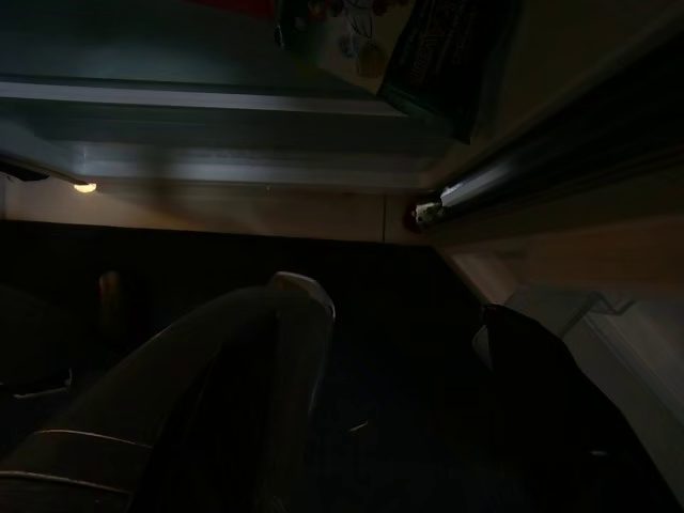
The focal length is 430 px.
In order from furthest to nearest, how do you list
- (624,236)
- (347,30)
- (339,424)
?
(339,424)
(347,30)
(624,236)

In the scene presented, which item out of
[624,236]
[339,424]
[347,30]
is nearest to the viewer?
[624,236]

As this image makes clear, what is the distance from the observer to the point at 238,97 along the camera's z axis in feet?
1.059

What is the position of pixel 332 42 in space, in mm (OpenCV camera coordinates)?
(-5, -125, 256)

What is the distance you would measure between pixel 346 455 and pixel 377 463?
0.154 feet

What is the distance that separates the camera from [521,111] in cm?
25.2

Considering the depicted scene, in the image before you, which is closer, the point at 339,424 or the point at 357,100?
the point at 357,100

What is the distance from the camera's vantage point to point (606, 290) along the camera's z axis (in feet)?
0.641

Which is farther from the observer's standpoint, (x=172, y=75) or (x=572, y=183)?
(x=172, y=75)

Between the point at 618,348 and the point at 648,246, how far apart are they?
0.580 ft

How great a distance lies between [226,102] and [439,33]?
0.162 meters

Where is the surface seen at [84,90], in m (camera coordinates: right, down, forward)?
(-0.195, -0.123, 0.327)

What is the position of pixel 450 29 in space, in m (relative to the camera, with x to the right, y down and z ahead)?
(0.063, -0.130, 0.252)

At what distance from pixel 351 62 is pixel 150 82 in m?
0.163

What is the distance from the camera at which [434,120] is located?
287mm

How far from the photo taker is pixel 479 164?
349 millimetres

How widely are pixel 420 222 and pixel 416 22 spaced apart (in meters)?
0.403

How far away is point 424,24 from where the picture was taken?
0.250m

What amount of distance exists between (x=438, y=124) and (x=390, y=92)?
0.040m

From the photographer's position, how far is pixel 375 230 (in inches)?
26.92

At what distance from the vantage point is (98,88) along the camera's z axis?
327 mm

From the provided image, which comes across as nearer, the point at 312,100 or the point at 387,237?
the point at 312,100

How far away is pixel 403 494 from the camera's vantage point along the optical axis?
0.629m
